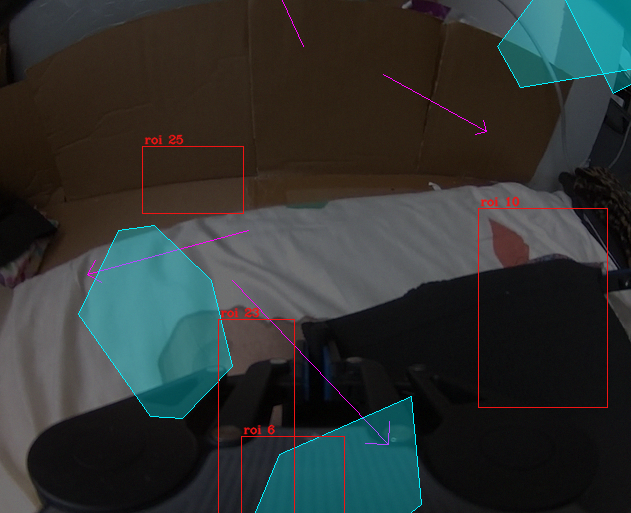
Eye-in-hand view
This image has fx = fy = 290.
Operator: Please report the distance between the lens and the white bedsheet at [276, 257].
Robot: 22 centimetres
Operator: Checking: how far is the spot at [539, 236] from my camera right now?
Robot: 27 centimetres
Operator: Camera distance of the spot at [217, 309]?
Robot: 19 centimetres
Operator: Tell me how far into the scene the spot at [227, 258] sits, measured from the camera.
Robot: 22 centimetres
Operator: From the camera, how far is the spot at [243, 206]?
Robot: 30 centimetres
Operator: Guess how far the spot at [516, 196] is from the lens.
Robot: 30 centimetres
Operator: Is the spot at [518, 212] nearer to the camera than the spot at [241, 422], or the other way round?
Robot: the spot at [241, 422]
